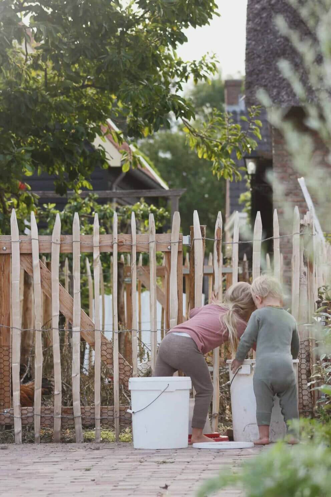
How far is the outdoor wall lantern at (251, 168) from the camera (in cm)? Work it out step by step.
Endpoints: (250, 157), (252, 175)
Actual span ≈ 30.3 cm
Span in pixels = √((252 - 250)² + (175 - 157)²) = 18 px
Focal length ≈ 1300 px
Distance = focal length × actual span / span in pixels = 1300 × 30.3 / 18 = 2188.3 cm
